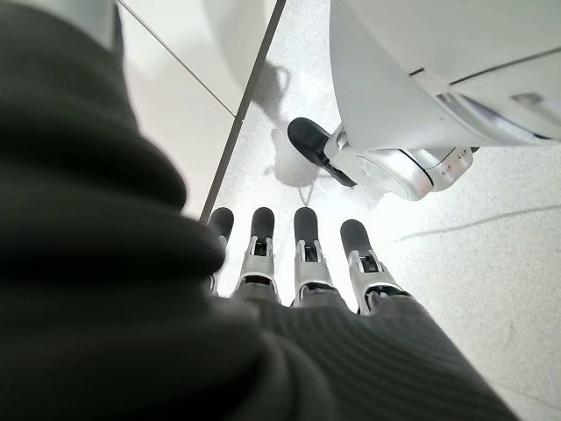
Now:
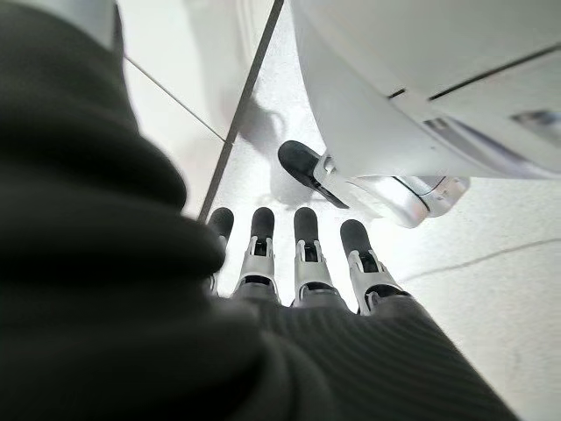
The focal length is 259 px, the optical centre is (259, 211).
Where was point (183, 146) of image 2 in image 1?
[196, 120]
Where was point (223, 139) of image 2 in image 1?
[234, 115]
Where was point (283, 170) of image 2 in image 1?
[292, 147]
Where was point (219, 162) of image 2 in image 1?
[228, 141]
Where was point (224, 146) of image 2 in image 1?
[234, 122]
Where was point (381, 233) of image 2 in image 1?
[387, 210]
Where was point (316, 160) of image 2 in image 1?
[326, 137]
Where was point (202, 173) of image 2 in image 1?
[212, 150]
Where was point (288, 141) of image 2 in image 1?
[298, 118]
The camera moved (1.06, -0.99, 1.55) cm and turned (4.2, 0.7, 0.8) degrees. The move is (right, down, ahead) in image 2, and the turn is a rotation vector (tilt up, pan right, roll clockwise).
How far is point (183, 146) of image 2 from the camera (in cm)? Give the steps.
Same point in image 1: (196, 120)
Lens distortion: small
Corrected for the turn = (196, 120) rotated by (-4.2, -0.7, -0.8) degrees = (193, 141)
Disparity in x = 193 − 183 = 10 px
Pixels from centre = 193 − 259 = -66 px
Depth = (focal length × move right − pixels from centre × move ahead) ÷ disparity = (259 × 1.06 − (-66) × 1.55) ÷ 10 = (274.54 − (-102.3)) ÷ 10 = 376.84 ÷ 10 = 37.7 cm
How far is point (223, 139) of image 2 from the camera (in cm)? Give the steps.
Same point in image 1: (234, 115)
Lens distortion: small
Corrected for the turn = (234, 115) rotated by (-4.2, -0.7, -0.8) degrees = (230, 136)
Disparity in x = 230 − 223 = 7 px, too small to triangulate
Depth by eye ≈ 49.8 cm
